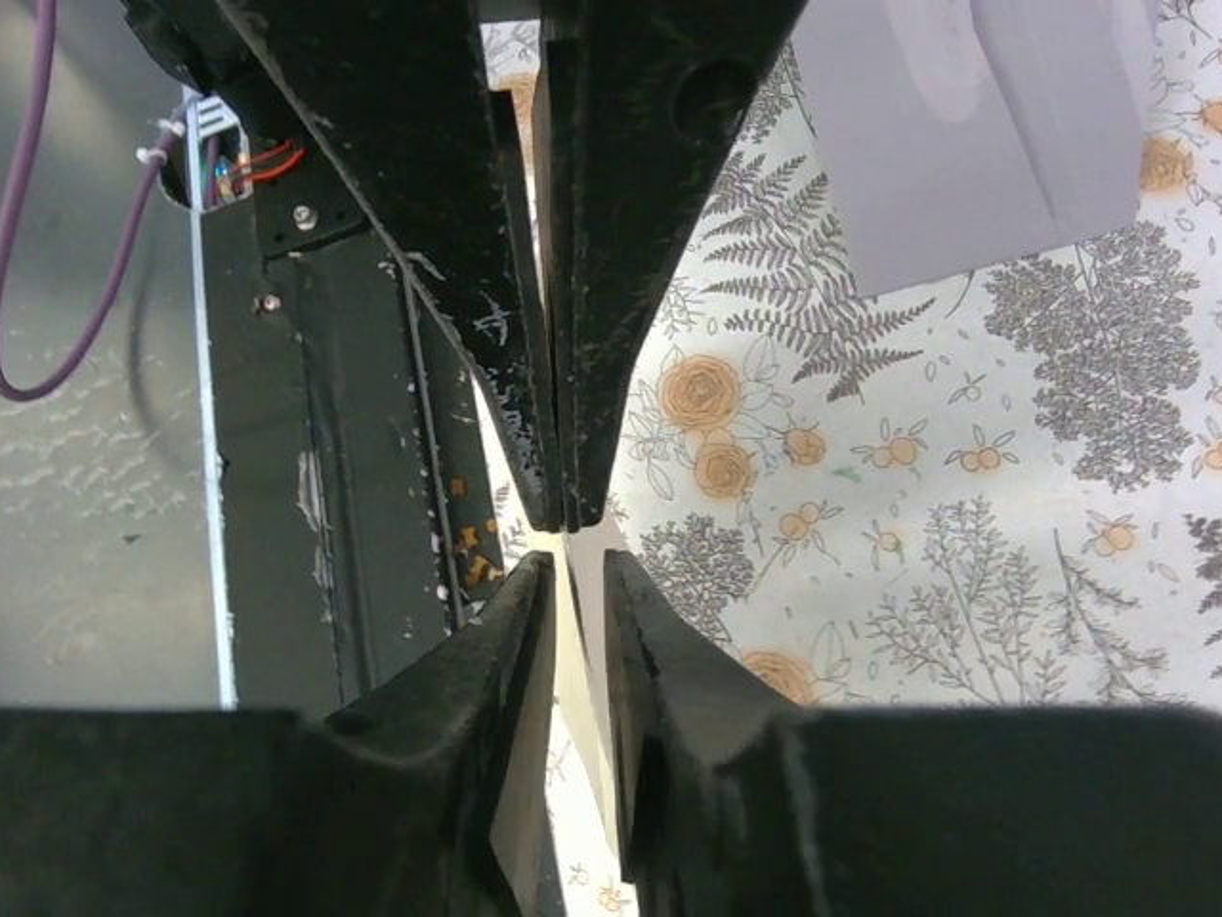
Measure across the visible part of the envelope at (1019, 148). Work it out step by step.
Actual span: about 14.6 cm
Endpoints: (820, 148), (1140, 148)
Apparent span = 1140 - 820 = 320 px
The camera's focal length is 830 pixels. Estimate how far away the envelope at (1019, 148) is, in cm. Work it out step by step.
Distance = focal length * actual span / apparent span = 830 * 14.6 / 320 = 37.9 cm
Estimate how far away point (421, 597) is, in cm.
41.4
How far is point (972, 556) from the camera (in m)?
0.360
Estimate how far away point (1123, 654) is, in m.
0.336
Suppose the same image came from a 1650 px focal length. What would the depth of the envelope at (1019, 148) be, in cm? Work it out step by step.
Distance = focal length * actual span / apparent span = 1650 * 14.6 / 320 = 75.3 cm
